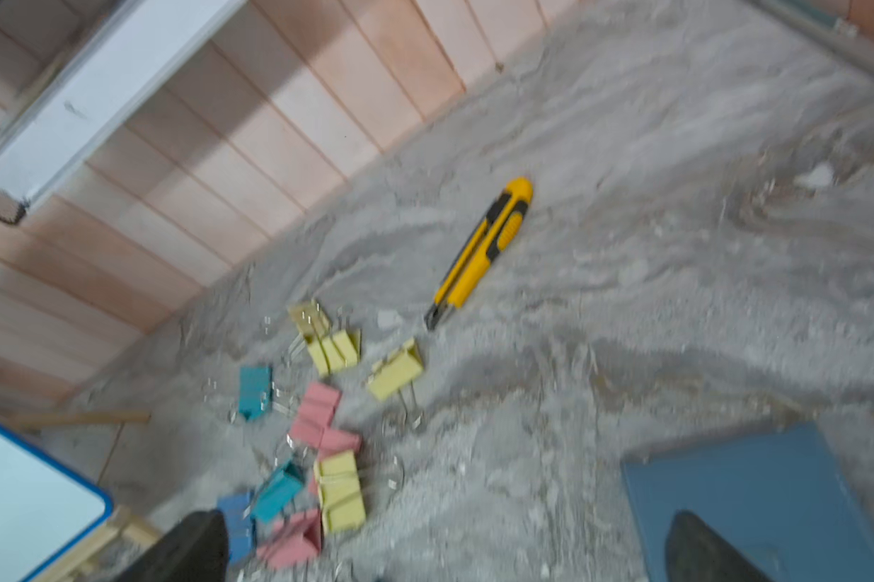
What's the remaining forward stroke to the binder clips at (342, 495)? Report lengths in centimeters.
20.2 cm.
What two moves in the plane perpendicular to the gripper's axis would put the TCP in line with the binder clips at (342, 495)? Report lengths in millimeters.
Left: 85 mm; down: 236 mm.
